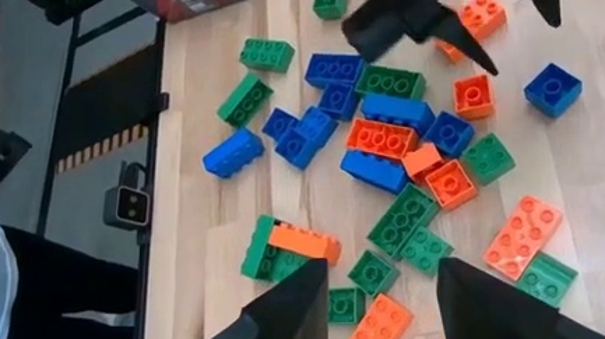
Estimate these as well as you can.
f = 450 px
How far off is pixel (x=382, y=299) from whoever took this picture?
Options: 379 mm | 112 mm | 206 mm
379 mm
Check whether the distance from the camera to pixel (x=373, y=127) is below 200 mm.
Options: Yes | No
No
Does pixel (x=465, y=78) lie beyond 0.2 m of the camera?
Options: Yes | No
Yes
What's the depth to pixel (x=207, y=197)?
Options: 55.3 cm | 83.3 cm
55.3 cm
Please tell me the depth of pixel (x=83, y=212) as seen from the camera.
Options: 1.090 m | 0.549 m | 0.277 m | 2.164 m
2.164 m
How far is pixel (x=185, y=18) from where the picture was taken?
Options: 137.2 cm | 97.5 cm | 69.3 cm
69.3 cm
